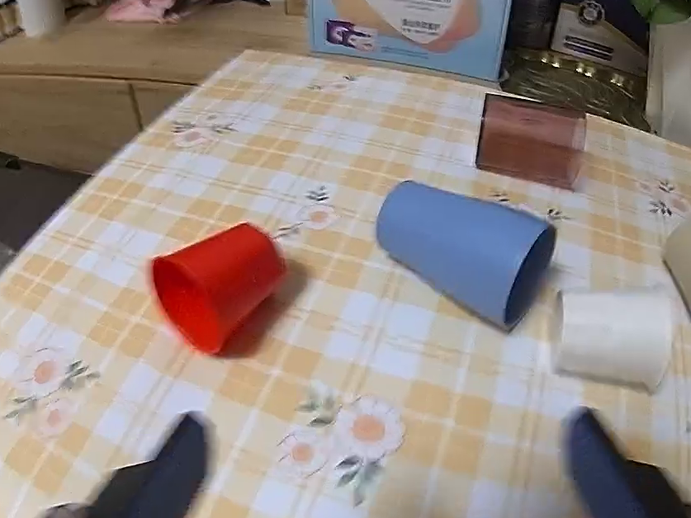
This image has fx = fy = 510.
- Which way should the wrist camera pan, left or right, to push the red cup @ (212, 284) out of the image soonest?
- right
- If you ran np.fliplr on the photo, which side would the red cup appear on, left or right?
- right
